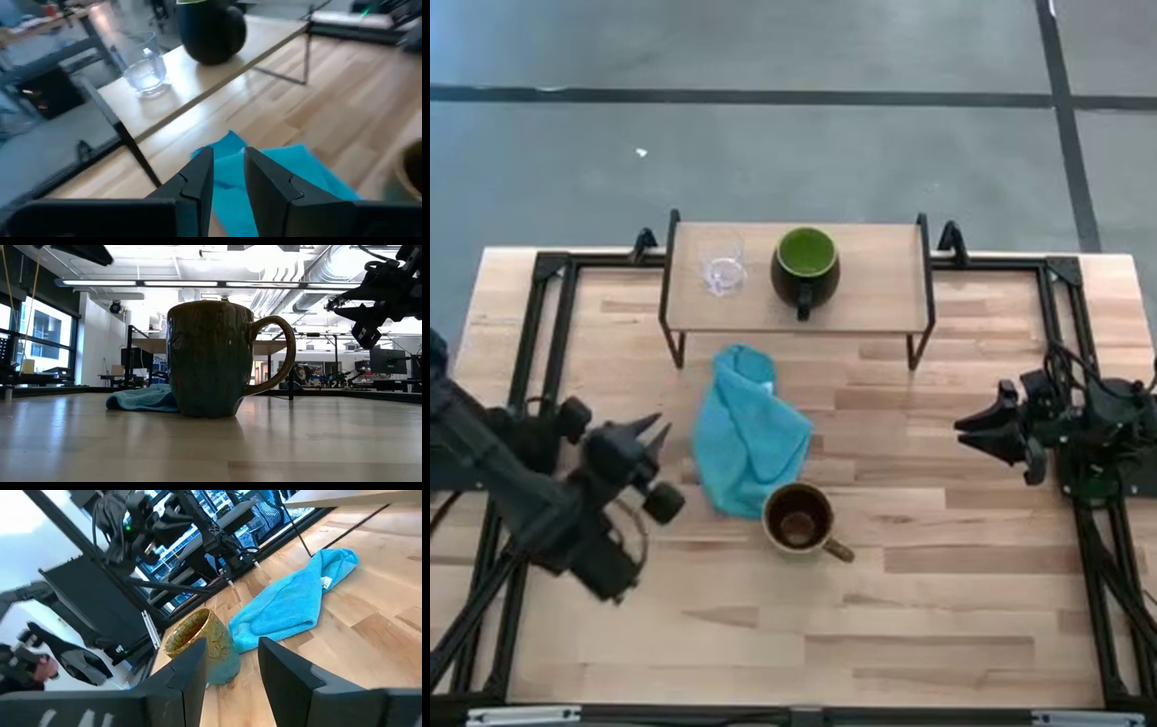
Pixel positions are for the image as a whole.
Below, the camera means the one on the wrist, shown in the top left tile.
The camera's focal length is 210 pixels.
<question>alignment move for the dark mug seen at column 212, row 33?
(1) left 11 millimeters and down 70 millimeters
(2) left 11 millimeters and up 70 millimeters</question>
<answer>2</answer>
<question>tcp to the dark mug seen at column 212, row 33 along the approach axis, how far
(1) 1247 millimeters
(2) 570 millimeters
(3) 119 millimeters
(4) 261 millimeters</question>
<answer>4</answer>
